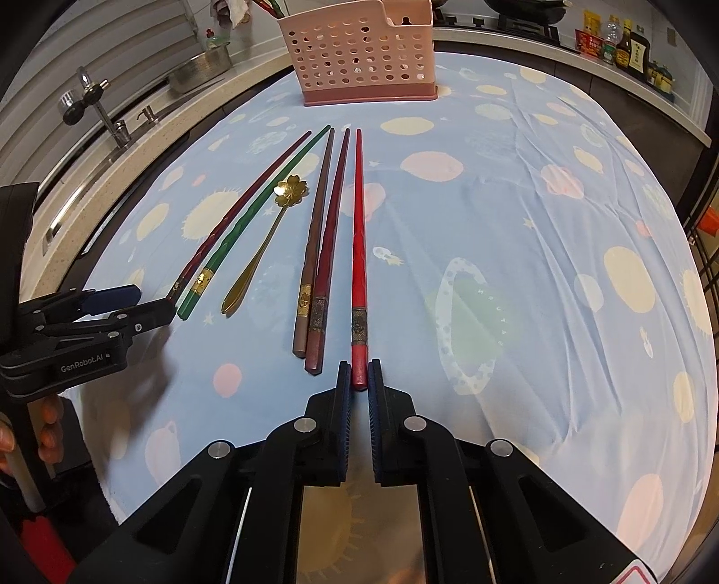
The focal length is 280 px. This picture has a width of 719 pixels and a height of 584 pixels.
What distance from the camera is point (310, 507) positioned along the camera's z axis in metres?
0.10

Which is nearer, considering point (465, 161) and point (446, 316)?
point (446, 316)

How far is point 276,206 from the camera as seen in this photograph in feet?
0.65

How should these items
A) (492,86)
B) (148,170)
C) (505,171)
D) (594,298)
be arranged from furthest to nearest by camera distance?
1. (148,170)
2. (492,86)
3. (505,171)
4. (594,298)

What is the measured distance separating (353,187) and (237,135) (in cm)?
24.0

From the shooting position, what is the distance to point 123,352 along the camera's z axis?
11.6 cm

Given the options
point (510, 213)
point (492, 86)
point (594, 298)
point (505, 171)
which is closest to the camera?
point (594, 298)

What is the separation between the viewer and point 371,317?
0.455 ft

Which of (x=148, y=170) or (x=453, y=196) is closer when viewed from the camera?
(x=453, y=196)

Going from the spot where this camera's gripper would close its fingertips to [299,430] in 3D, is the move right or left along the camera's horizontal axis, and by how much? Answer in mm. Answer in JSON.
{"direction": "left", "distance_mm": 19}

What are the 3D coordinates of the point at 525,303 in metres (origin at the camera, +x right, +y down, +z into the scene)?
(0.085, 0.001, 0.127)

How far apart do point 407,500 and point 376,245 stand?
0.441 ft

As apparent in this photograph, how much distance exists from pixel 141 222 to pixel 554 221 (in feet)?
1.36

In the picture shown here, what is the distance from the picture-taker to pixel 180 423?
0.408 feet

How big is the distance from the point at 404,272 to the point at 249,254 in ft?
0.35

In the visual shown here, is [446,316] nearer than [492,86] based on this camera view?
Yes

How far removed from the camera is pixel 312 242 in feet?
0.55

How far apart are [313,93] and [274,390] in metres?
0.37

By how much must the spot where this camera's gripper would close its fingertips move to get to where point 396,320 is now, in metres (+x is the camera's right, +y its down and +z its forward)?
(0.016, -0.027, 0.007)

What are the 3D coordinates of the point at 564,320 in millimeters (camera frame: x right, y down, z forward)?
(106, 10, 117)

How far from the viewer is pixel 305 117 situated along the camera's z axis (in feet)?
0.95

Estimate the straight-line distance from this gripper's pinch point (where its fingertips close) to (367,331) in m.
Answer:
0.02

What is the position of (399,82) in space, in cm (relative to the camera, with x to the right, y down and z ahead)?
(4.7, -26.8, 26.0)

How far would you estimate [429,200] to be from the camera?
174 millimetres

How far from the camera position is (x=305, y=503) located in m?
0.10

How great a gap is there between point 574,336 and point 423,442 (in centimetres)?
10.5

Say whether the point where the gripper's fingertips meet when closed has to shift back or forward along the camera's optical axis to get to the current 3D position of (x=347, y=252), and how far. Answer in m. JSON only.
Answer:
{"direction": "forward", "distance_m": 0.034}
